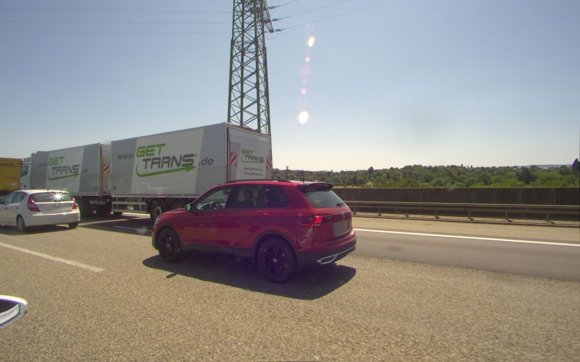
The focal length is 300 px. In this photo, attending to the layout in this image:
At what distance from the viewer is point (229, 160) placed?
1011 cm

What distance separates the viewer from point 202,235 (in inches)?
217

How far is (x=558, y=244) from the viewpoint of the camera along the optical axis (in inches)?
319

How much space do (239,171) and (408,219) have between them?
323 inches

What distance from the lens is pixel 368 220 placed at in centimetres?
1395

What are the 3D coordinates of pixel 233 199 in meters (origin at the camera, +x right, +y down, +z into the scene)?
(-1.04, 0.22, 5.43)

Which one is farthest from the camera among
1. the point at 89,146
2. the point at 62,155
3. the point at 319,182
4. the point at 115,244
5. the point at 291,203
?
the point at 62,155

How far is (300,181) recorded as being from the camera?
526 cm

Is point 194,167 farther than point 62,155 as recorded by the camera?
No

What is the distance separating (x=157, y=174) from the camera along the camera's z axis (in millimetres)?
12183

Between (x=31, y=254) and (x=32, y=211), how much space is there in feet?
15.4

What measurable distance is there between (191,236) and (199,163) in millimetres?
5526

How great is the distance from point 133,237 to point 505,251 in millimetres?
10114

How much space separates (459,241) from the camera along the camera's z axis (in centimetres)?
839

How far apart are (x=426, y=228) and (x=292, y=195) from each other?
836 centimetres

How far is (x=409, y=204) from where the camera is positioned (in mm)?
14173

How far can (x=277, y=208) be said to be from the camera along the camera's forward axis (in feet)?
16.0

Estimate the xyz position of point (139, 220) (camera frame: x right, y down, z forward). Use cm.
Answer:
(-723, 154, 1424)

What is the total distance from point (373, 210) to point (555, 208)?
7470mm

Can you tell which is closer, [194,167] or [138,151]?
[194,167]

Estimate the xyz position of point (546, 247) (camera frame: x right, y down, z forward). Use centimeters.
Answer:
(645, 149, 746)

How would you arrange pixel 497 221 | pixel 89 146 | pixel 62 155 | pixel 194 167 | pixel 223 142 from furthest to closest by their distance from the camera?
pixel 62 155 → pixel 89 146 → pixel 497 221 → pixel 194 167 → pixel 223 142

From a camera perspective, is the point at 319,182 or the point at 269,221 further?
the point at 319,182
